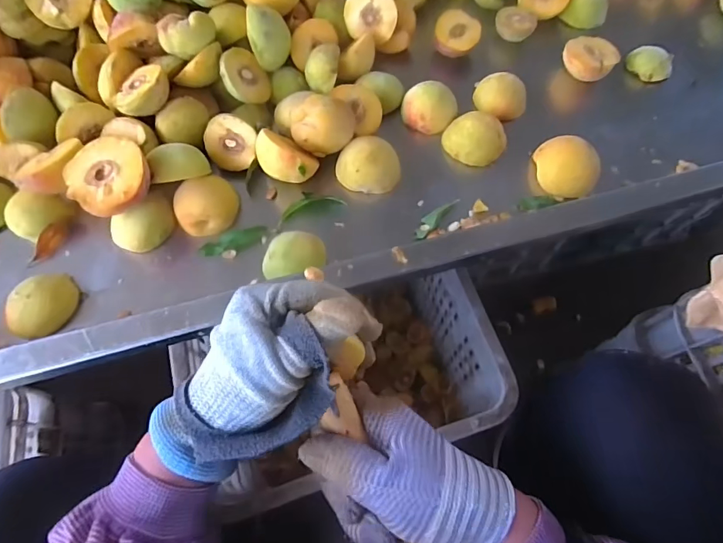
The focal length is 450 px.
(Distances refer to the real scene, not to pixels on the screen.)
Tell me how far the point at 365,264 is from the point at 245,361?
0.498 feet

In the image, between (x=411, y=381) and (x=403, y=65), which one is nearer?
(x=403, y=65)

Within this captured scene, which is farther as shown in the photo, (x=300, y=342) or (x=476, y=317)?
(x=476, y=317)

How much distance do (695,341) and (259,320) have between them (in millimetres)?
431

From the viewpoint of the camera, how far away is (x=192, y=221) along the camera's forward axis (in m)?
0.443

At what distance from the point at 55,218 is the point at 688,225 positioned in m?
1.010

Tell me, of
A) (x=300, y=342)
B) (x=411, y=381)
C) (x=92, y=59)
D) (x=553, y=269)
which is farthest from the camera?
(x=553, y=269)

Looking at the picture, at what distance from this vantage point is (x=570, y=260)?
2.622 ft

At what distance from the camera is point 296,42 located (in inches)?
20.07

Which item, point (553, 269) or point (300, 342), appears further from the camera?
point (553, 269)

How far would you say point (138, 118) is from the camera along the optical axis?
18.22 inches

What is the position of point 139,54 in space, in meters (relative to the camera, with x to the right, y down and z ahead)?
(-0.242, -0.237, 0.492)

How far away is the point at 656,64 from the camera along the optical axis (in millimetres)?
515

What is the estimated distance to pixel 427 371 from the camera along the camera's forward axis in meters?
0.732

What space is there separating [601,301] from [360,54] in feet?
2.069

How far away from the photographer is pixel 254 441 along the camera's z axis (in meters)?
0.266

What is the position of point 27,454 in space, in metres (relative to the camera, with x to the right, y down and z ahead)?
(-0.389, 0.213, 0.554)

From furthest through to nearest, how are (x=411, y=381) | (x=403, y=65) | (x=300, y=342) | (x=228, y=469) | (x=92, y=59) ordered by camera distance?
(x=411, y=381) > (x=403, y=65) > (x=92, y=59) > (x=228, y=469) > (x=300, y=342)

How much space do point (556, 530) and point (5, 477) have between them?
361mm

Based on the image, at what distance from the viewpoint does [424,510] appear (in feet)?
0.825

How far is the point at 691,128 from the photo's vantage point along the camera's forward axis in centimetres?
52.0

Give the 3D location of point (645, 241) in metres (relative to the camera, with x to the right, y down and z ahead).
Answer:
(0.560, -0.060, 0.862)

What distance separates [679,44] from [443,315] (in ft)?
1.648
